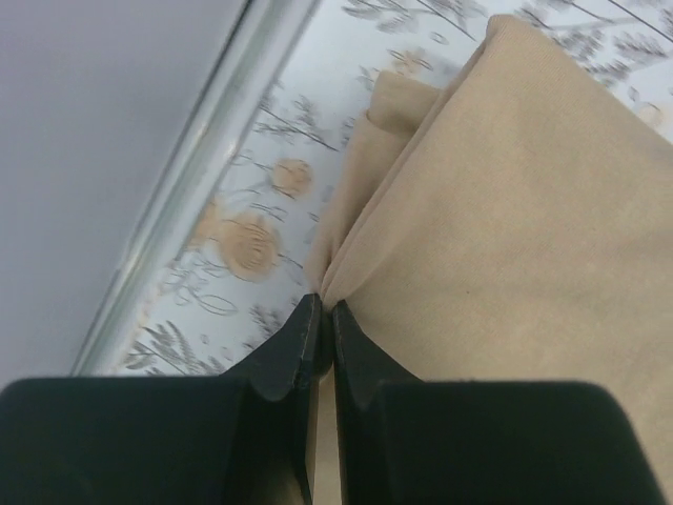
**Please report the distance between the lens and the spot at pixel x=477, y=430. (Unit: cm)**
~3.1 centimeters

**What's the camera's distance to the spot at pixel x=613, y=35? (Unit: cm)**
~15.9 centimeters

**So how far away from us is the spot at pixel x=290, y=291 in this picture? (Unit: cm)**
~18.9 centimeters

**i need the depth for the spot at pixel x=543, y=167
(Unit: cm)**
~15.5 centimeters

